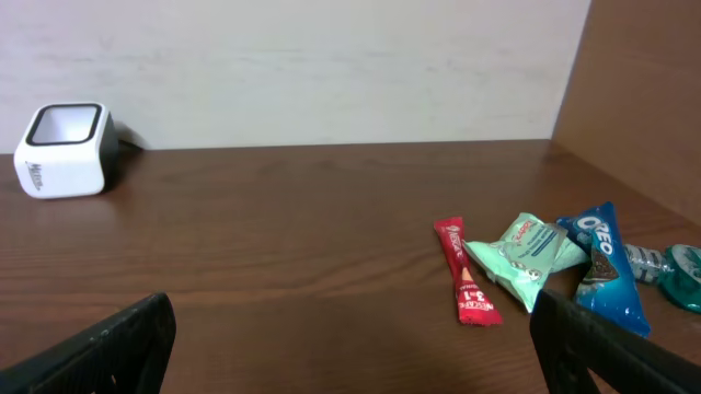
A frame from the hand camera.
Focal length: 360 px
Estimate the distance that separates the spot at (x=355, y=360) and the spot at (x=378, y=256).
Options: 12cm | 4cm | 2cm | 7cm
12cm
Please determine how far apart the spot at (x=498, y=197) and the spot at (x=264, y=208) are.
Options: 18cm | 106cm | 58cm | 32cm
32cm
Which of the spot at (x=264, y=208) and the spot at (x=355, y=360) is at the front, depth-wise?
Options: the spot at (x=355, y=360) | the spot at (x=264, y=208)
the spot at (x=355, y=360)
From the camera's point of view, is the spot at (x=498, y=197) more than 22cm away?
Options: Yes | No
Yes
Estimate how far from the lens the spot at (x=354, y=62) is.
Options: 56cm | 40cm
56cm
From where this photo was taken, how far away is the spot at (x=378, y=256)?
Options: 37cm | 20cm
37cm
